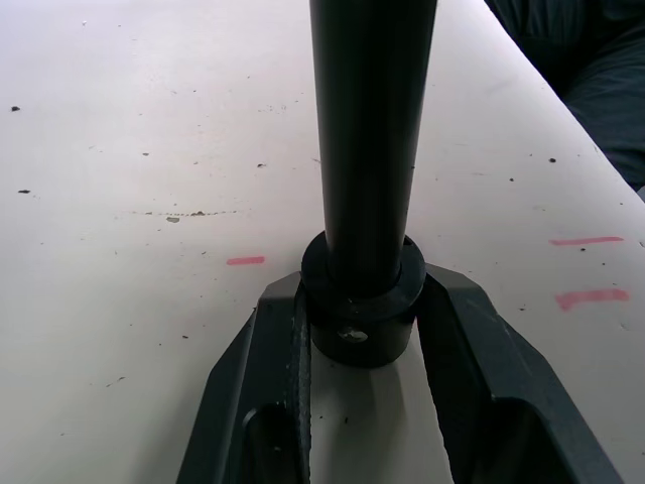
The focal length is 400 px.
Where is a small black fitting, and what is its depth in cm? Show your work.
Location: (364, 333)
Edges: (308, 297), (413, 304)
Apparent span = sqrt((413 - 308)**2 + (304 - 297)**2) = 105 px
True span ~ 2.1 cm
Distance from the camera = focal length * true span / apparent span = 400 * 2.1 / 105 = 8.0 cm
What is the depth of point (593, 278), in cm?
11.7
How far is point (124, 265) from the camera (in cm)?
12.2
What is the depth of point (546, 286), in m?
0.116
